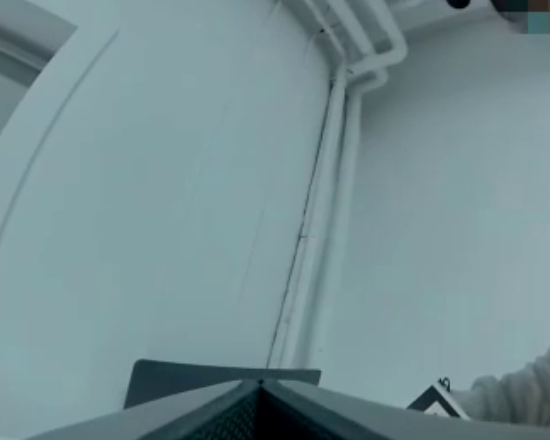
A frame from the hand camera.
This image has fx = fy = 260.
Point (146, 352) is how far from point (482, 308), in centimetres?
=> 124.2 cm
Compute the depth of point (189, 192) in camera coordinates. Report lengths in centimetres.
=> 80.1 cm
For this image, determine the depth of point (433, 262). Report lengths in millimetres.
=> 1057 mm
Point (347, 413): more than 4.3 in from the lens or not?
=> no
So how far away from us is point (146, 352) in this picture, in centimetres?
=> 62.1 cm
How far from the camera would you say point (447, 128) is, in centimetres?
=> 131.9 cm
